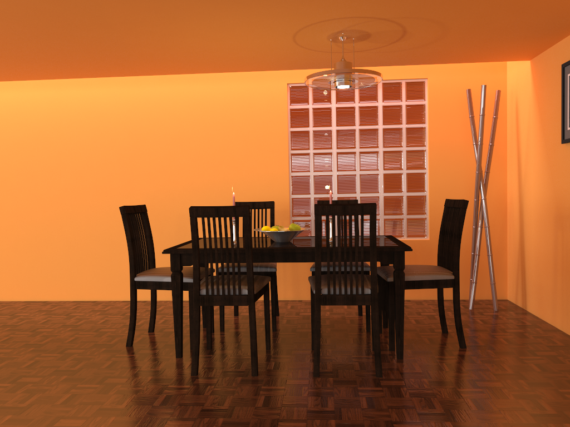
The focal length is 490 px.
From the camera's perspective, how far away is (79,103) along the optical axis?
13.2 feet

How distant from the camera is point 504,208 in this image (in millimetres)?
3785

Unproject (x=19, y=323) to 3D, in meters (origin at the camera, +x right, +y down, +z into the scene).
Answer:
(-1.81, 0.75, 3.36)

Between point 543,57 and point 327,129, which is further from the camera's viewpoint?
point 327,129

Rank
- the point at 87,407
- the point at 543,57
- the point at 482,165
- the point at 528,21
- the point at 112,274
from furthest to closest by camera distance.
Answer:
the point at 112,274
the point at 482,165
the point at 543,57
the point at 528,21
the point at 87,407

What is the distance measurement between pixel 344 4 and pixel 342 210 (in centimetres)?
95

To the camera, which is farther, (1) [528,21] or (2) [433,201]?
(2) [433,201]

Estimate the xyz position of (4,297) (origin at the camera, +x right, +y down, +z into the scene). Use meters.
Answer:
(-2.35, 0.70, 4.12)

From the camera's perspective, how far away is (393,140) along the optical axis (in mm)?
3842

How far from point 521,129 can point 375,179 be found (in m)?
1.09

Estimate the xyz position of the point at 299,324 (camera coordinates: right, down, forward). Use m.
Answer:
(0.09, 0.72, 3.19)

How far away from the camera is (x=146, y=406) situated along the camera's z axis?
6.55ft

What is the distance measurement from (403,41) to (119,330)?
2.48 metres

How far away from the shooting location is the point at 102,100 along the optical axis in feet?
13.1

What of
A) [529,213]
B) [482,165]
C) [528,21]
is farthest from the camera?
[482,165]

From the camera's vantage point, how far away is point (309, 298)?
12.9 ft

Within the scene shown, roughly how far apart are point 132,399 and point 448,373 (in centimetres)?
141

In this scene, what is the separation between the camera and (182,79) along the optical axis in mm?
3935

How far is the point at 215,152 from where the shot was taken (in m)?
3.94

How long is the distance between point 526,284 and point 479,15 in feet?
6.32

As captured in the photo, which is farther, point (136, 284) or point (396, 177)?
point (396, 177)

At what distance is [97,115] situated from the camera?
13.1 feet

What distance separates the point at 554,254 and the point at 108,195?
326cm
